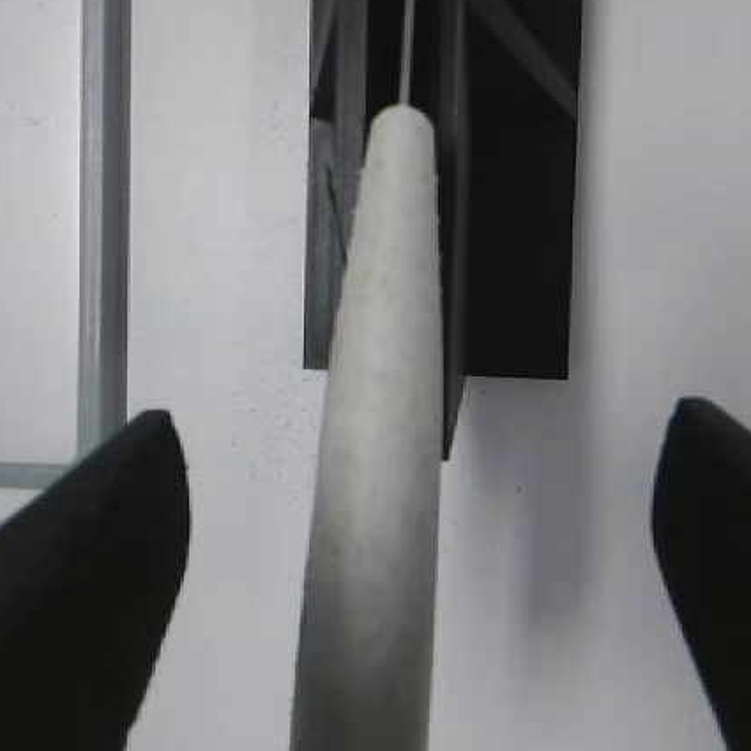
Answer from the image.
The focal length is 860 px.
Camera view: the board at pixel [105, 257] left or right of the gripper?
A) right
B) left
B)
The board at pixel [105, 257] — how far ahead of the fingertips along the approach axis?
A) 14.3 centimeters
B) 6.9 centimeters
A)
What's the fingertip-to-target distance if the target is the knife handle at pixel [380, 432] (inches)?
0.4 inches
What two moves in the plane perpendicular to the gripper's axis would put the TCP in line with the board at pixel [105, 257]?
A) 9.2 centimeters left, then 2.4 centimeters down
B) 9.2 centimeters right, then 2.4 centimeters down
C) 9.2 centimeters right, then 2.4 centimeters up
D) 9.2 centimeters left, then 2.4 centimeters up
A)
